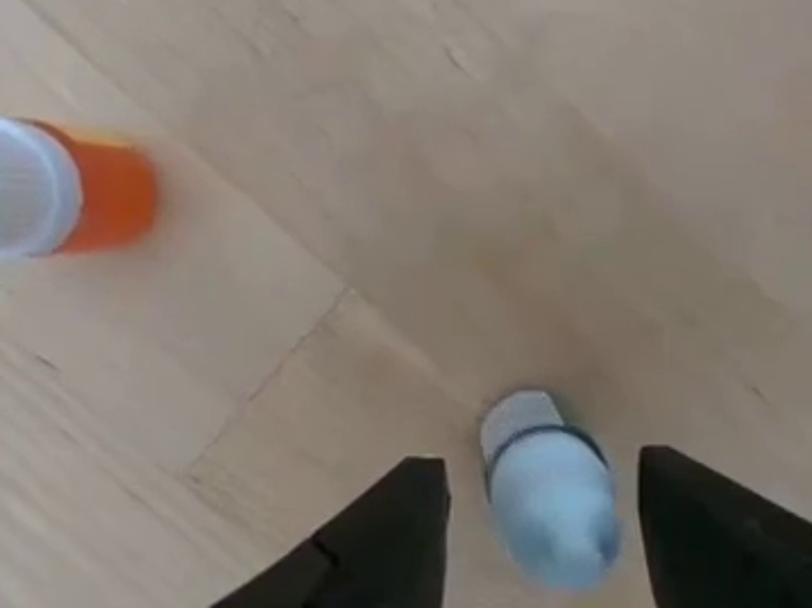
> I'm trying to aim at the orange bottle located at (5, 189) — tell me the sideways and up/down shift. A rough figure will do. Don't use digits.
sixty-six millimetres to the left; forty-three millimetres up
